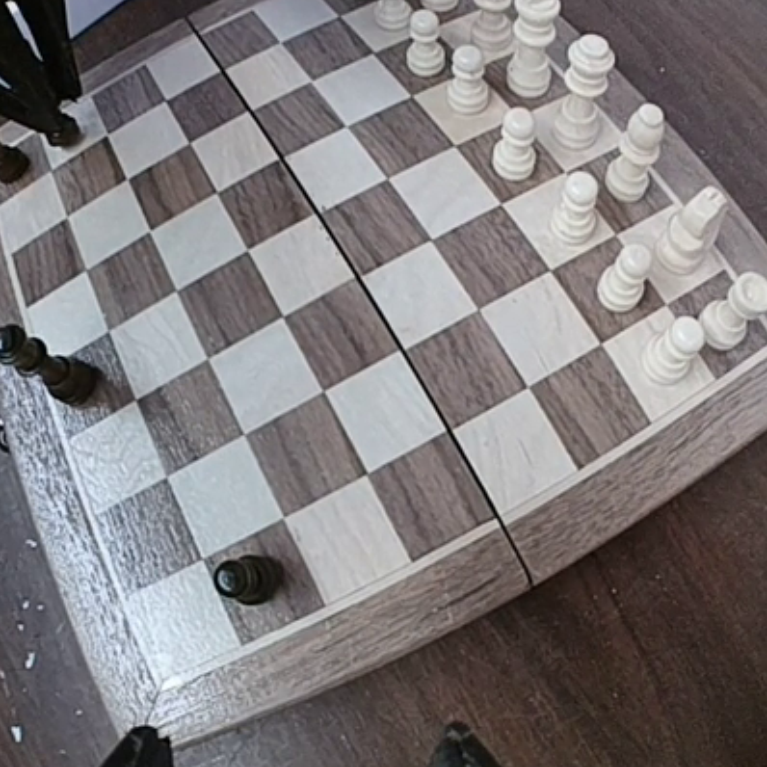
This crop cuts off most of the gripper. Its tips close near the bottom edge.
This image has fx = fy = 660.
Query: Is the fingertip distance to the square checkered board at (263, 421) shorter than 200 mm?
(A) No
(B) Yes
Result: B
